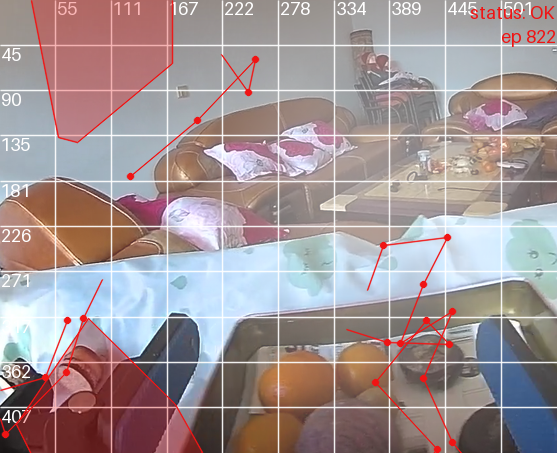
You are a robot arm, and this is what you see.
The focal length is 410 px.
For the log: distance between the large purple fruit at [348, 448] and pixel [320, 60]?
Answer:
4.29 metres
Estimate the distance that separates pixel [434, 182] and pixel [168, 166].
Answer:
1.73 metres
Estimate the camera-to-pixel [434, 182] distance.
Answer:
1.72 metres
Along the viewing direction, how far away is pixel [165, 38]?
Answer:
2.69 metres
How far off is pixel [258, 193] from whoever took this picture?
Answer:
2.18 metres
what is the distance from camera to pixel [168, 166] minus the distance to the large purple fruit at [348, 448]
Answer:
2.50 metres
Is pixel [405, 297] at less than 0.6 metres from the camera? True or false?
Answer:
True
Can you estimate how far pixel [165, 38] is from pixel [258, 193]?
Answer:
1.50 metres
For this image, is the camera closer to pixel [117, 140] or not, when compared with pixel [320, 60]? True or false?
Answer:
True
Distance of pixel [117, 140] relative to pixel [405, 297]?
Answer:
2.60 metres
